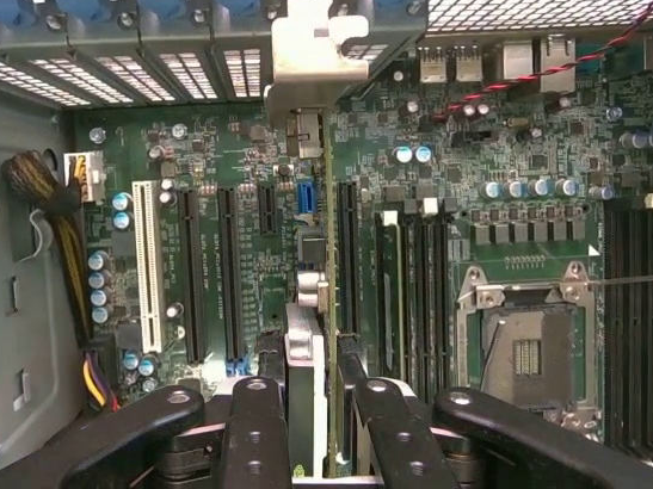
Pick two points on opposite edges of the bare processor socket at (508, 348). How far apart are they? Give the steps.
Real size ≈ 7.8 cm
Edges: (456, 350), (595, 346)
Size in pixels = √((595 − 456)² + (350 − 346)²) = 139 px
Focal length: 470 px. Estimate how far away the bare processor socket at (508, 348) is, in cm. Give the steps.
Depth = focal length × real size / size in pixels = 470 × 7.8 / 139 = 26.4 cm
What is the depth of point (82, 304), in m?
0.237
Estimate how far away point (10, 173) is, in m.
0.171
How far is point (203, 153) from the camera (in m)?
0.242
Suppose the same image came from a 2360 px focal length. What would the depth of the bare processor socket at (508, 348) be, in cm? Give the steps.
Depth = focal length × real size / size in pixels = 2360 × 7.8 / 139 = 132.4 cm
